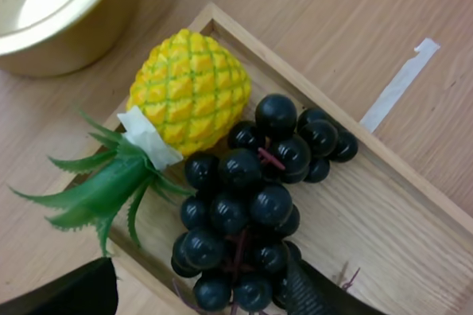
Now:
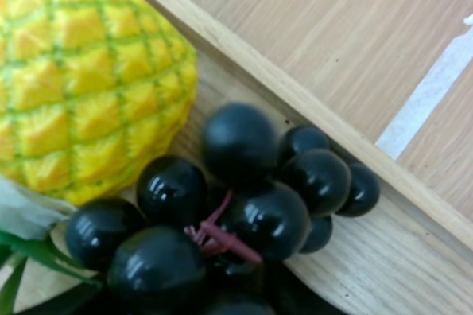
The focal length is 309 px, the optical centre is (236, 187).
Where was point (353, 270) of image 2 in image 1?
[343, 200]
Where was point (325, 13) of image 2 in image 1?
[328, 41]
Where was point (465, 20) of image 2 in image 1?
[415, 48]
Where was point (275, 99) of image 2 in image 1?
[297, 93]
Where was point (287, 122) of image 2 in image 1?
[303, 107]
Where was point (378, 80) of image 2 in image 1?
[360, 84]
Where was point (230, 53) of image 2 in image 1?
[272, 64]
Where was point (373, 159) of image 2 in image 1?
[354, 129]
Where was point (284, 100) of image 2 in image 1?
[303, 93]
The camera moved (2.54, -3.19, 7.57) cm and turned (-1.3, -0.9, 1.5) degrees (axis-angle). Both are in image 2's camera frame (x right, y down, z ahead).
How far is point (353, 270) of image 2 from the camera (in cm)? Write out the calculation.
In image 1: (343, 200)
Lens distortion: small
With the camera's turn undone = (343, 200) rotated by (1.3, 0.9, -1.5) degrees = (349, 190)
Parallax in y = 190 - 270 = -80 px
Pixels from centre = 190 - 187 = 3 px
Depth = (focal length * move down - pixels from centre * move ahead) / parallax = (309 * (-3.19) - 3 * 7.57) / (-80) = (-985.71 - 22.71) / (-80) = -1008.42 / (-80) = 12.6 cm
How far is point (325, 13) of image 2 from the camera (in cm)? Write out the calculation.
In image 1: (328, 41)
Lens distortion: small
With the camera's turn undone = (328, 41) rotated by (1.3, 0.9, -1.5) degrees = (330, 29)
Parallax in y = 29 - 13 = 16 px
Pixels from centre = 29 - 187 = -158 px
Depth = (focal length * move down - pixels from centre * move ahead) / parallax = (309 * (-3.19) - (-158) * 7.57) / 16 = (-985.71 - (-1196.06)) / 16 = 210.35 / 16 = 13.1 cm
